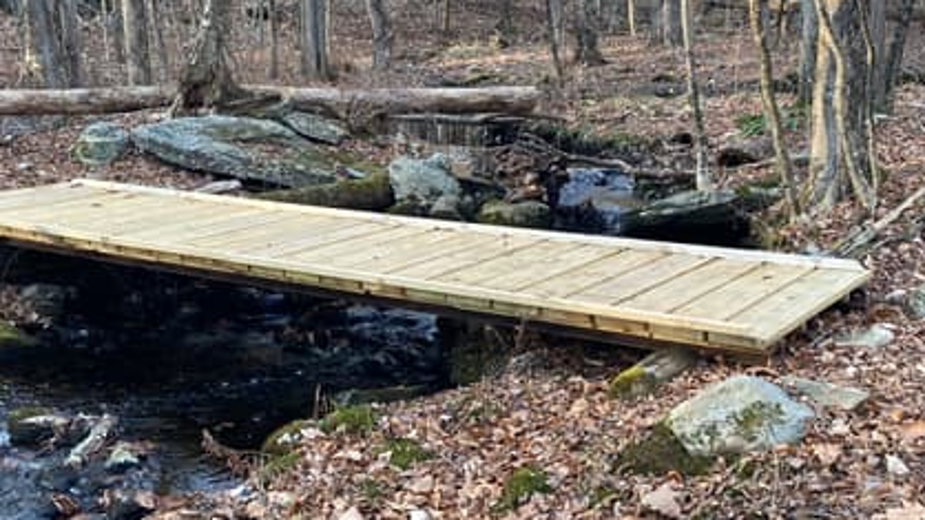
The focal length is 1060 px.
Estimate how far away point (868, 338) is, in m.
6.28
